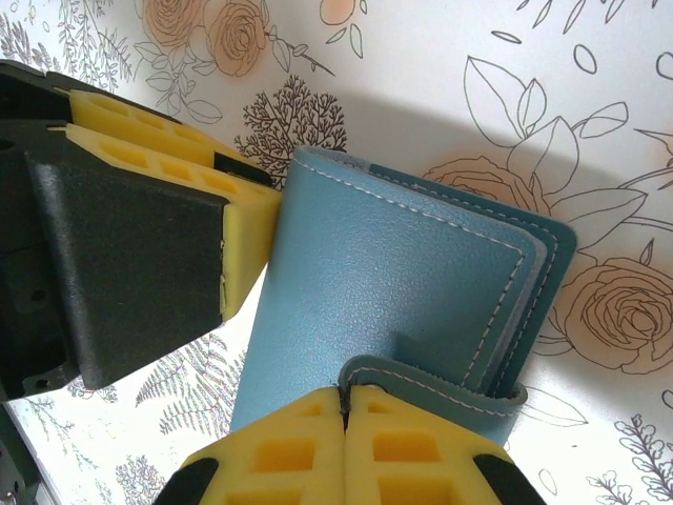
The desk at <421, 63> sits 112 millimetres from the camera.
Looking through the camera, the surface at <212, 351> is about 174 millimetres away.
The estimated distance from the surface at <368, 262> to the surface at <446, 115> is 47 millimetres.
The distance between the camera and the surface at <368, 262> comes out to 96 millimetres.
